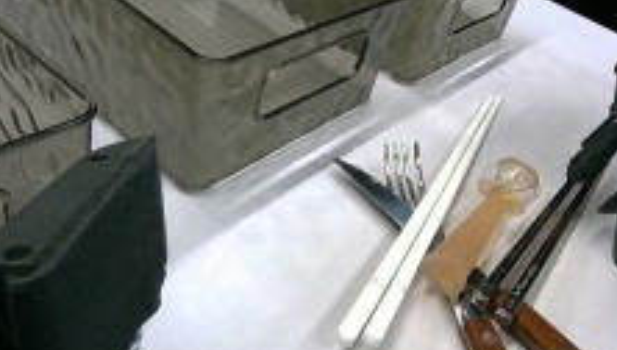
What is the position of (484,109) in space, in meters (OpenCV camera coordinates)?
(0.119, -0.044, 0.398)

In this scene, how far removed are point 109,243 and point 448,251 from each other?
21.0 centimetres

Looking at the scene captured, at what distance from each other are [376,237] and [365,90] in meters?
0.11

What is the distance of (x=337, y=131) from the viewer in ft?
1.15

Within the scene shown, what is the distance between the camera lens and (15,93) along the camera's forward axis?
243 mm

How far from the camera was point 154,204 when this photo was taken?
9.3cm

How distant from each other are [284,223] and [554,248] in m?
0.14

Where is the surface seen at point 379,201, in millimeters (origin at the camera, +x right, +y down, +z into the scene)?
(36, 13, 304)

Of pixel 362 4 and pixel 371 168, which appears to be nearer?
pixel 371 168

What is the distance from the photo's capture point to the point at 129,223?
8.5cm

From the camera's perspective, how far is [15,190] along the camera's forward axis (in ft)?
0.65

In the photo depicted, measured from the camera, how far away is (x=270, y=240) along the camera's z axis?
0.921 ft

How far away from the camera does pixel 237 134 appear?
0.937 feet

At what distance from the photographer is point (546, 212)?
12.53 inches

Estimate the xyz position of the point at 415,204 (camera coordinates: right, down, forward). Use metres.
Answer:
(0.056, 0.015, 0.313)

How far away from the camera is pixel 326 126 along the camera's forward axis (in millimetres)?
354

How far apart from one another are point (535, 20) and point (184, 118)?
15.63 inches

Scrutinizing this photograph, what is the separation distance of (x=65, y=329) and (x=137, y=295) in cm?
2.0

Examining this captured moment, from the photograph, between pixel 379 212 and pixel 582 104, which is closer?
pixel 379 212

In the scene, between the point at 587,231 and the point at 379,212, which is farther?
the point at 587,231

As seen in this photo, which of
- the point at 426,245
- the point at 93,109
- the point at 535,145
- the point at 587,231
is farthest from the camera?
the point at 535,145

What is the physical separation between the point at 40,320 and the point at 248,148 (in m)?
0.24

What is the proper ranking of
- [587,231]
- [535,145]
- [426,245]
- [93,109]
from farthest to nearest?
[535,145] > [587,231] > [426,245] > [93,109]
